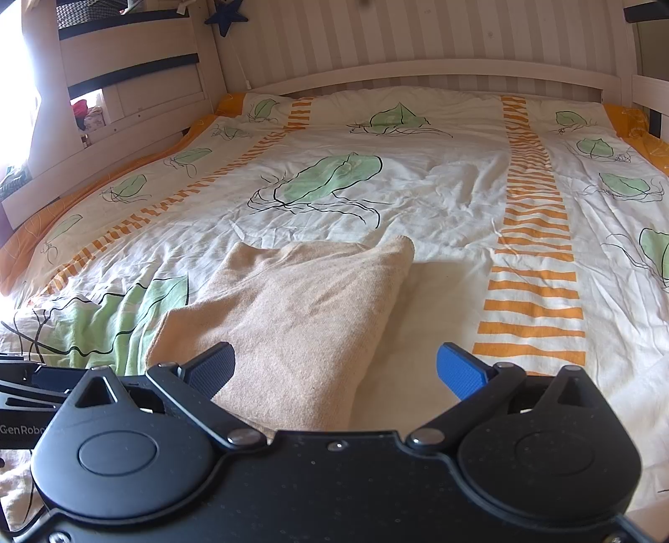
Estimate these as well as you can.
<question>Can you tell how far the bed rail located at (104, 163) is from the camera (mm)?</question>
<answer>Along the camera's viewing axis, the bed rail located at (104, 163) is 909 mm out.</answer>
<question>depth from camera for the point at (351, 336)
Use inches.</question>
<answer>From where the picture was taken, the point at (351, 336) is about 8.5 in away.</answer>
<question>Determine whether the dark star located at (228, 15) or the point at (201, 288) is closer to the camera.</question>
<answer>The nearer to the camera, of the dark star located at (228, 15) and the point at (201, 288), is the point at (201, 288).</answer>
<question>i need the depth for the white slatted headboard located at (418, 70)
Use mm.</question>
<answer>The range from the camera to the white slatted headboard located at (418, 70) is 1027 mm.</answer>
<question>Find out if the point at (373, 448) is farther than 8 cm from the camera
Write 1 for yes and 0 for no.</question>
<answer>0</answer>
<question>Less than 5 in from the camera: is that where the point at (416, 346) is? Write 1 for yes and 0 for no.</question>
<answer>0</answer>
